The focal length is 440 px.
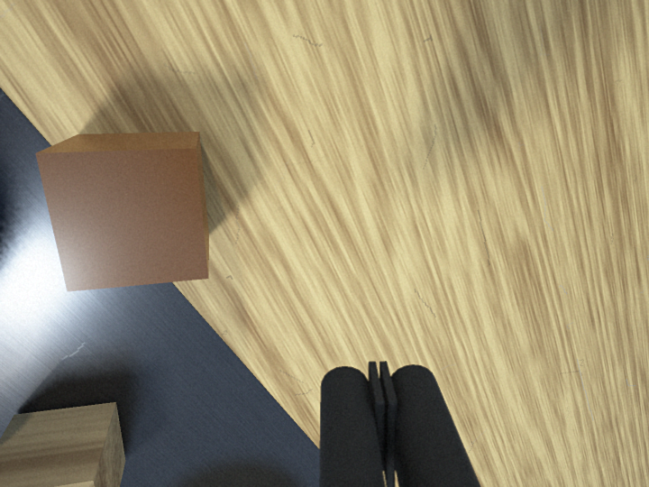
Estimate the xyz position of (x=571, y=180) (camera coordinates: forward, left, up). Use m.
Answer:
(0.185, -0.103, 0.026)

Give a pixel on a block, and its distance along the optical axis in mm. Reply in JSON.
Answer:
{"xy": [63, 448], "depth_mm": 148}

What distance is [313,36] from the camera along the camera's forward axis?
143 millimetres

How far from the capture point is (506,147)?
172mm

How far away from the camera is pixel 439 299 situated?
191 millimetres

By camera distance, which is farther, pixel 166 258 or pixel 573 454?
pixel 573 454

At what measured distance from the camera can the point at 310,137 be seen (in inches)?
6.05

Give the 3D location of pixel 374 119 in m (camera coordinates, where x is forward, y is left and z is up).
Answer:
(0.157, -0.018, 0.044)

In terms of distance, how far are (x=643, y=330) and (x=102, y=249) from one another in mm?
251

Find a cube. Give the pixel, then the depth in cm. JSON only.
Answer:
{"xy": [127, 208], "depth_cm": 11.2}

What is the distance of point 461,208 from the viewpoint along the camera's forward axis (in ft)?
0.582

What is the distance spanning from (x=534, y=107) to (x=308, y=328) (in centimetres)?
12.3

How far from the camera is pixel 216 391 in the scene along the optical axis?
180mm

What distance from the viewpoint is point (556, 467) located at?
0.250m

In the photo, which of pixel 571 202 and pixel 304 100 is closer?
pixel 304 100

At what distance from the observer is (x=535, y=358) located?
0.216 m

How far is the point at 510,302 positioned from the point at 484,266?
0.082 ft

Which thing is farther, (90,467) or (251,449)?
(251,449)

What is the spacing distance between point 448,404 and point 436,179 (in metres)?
0.112
